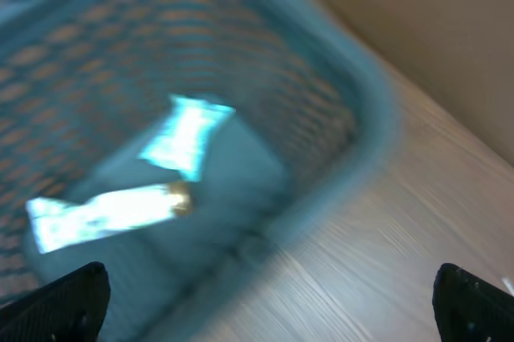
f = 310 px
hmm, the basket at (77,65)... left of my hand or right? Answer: left
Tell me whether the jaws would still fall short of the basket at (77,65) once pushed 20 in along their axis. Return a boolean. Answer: False
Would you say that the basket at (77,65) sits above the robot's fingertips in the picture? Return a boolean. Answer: True
